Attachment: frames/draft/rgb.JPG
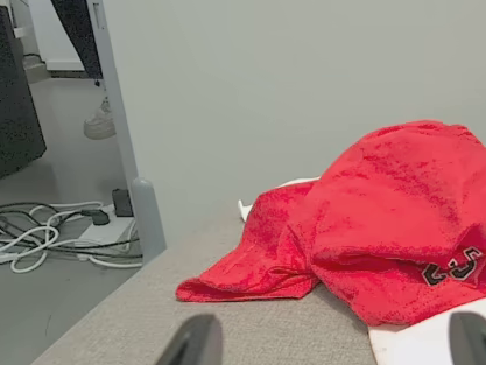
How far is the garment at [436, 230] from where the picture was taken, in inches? Around 12.1 inches
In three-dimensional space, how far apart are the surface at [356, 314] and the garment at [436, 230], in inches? Around 2.7 inches
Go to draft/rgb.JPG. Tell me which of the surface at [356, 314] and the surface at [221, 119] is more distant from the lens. The surface at [221, 119]
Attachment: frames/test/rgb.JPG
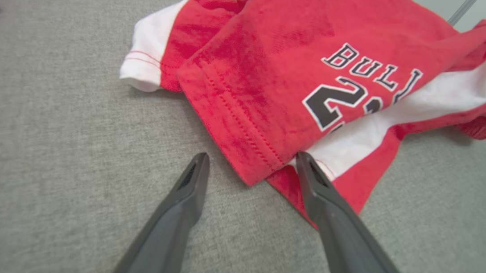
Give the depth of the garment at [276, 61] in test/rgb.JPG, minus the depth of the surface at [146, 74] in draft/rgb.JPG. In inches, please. -33.1 inches
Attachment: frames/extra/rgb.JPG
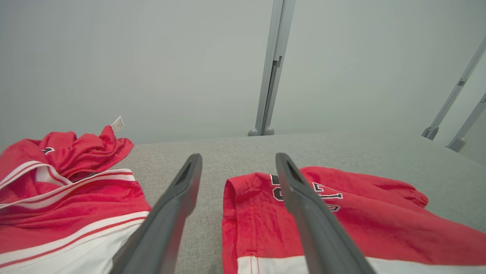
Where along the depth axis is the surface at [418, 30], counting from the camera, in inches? Around 26.1 inches
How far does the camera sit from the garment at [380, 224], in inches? Around 6.2 inches
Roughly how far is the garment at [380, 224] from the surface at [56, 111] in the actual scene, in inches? Around 30.0 inches
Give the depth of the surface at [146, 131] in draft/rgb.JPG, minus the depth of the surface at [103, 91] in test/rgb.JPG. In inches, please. 34.1 inches
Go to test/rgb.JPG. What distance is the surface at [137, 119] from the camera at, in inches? Around 4.5 inches
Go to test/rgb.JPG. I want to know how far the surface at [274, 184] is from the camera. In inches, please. Around 4.2 inches
